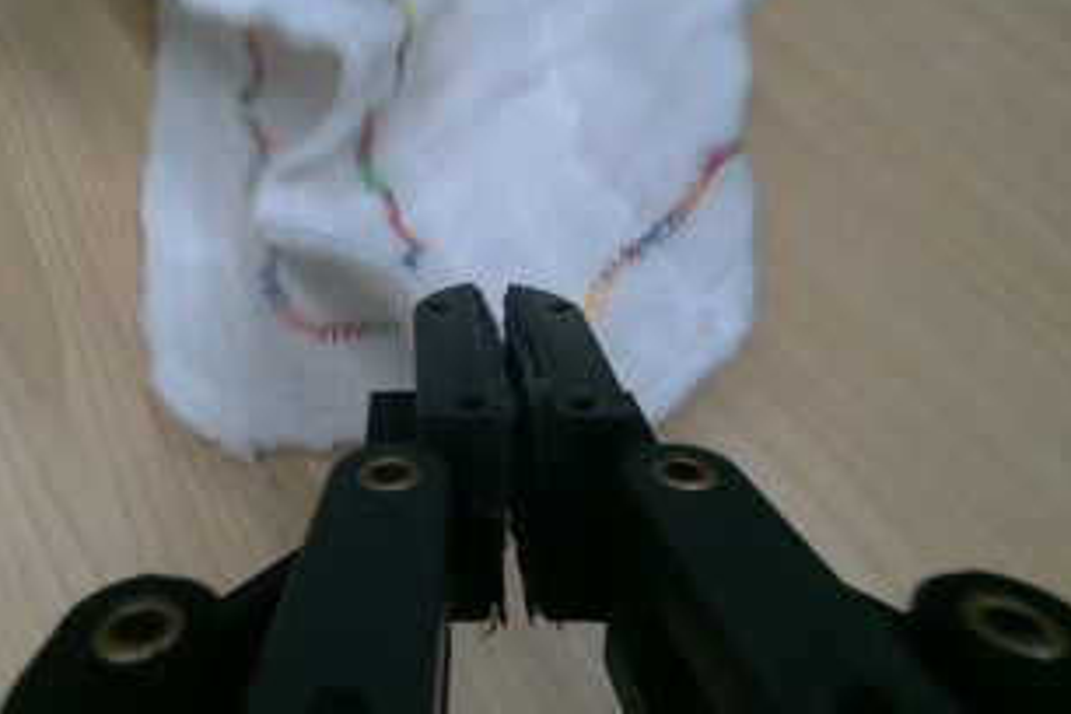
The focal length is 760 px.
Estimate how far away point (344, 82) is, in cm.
16.8
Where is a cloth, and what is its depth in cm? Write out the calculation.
Pixel: (453, 61)
Edge pixels: (148, 164), (747, 164)
Apparent size = 747 - 148 = 599 px
Physical size ≈ 15.1 cm
Depth = focal length * physical size / apparent size = 760 * 15.1 / 599 = 19.2 cm
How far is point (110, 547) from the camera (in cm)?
14.1
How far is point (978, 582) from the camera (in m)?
0.06
